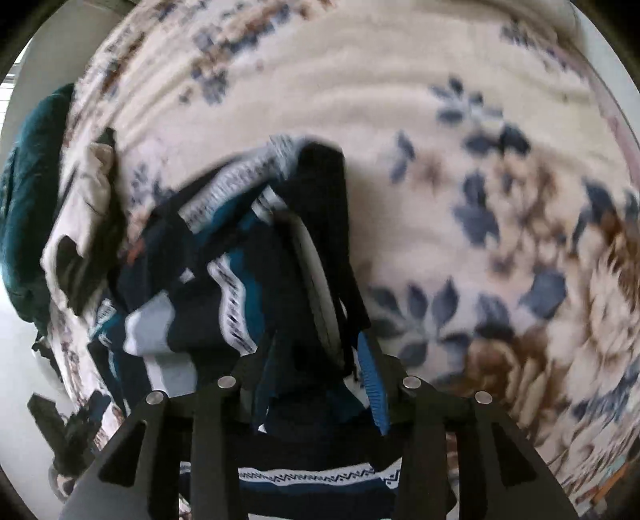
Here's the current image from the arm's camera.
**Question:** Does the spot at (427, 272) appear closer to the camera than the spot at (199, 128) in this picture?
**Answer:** yep

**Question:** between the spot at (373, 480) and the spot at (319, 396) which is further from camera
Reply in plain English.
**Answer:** Measured from the camera, the farther of the spot at (373, 480) and the spot at (319, 396) is the spot at (373, 480).

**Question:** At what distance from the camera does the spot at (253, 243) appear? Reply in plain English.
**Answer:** In camera coordinates, the spot at (253, 243) has a depth of 0.166 m.

